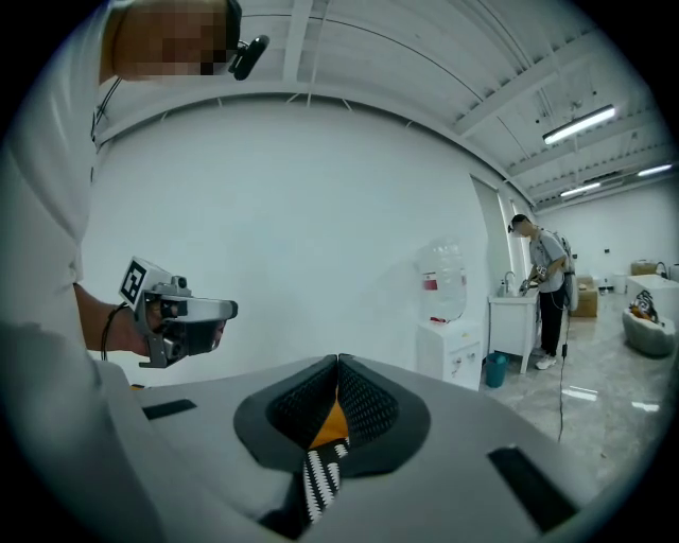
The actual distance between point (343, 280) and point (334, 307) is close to 0.165 m.
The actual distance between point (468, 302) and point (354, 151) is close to 1.720 m.
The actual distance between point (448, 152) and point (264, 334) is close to 2.687 m.
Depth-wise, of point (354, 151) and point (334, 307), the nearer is point (334, 307).
